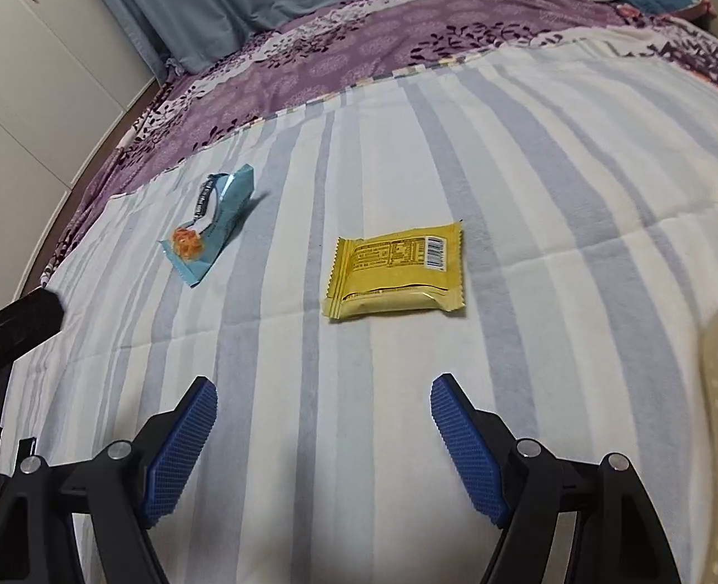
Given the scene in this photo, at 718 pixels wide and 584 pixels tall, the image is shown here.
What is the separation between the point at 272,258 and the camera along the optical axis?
23.5 cm

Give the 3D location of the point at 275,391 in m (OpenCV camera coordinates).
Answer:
(-0.045, 0.055, 0.179)

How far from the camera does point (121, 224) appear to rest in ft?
1.443

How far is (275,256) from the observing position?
0.235 meters

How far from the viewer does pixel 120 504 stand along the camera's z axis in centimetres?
4.7

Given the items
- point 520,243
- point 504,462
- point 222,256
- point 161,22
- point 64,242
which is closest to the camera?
point 504,462

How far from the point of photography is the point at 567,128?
0.657 feet

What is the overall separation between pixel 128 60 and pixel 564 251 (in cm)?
153.8

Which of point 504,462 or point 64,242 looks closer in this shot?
point 504,462

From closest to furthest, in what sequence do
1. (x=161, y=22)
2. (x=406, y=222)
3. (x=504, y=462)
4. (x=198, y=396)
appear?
(x=504, y=462) → (x=198, y=396) → (x=406, y=222) → (x=161, y=22)

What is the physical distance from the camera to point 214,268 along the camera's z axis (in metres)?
0.260

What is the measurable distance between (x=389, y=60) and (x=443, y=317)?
570 mm

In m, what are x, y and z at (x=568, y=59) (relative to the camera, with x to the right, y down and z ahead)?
(0.337, -0.352, 0.361)

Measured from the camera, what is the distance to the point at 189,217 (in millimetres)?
343

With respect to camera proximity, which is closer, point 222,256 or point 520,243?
point 520,243

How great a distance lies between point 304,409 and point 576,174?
0.212m

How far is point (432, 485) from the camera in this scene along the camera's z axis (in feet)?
0.412

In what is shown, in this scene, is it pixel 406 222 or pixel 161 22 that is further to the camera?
pixel 161 22

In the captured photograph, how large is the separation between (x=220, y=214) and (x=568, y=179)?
255 mm

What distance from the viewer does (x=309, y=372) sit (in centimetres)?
17.8

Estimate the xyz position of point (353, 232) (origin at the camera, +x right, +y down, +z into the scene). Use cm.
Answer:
(-0.3, -3.9, 22.0)

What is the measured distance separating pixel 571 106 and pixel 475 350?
0.750 ft
